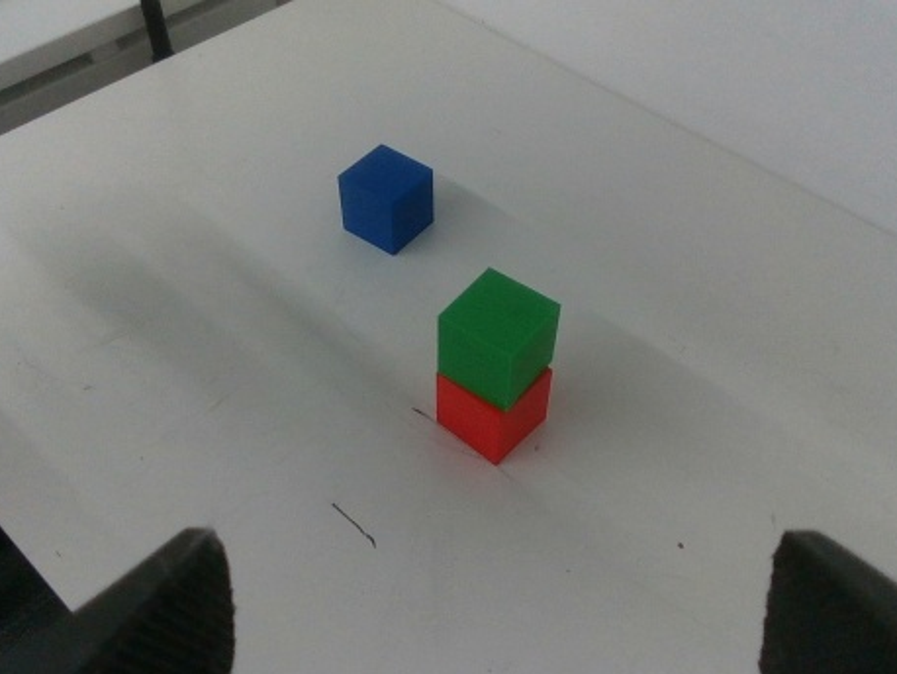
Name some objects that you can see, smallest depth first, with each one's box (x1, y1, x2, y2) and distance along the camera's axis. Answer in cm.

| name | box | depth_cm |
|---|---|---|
| green cube | [439, 268, 560, 409] | 47.8 |
| red cube | [437, 368, 552, 464] | 52.6 |
| blue cube | [339, 145, 433, 255] | 62.6 |

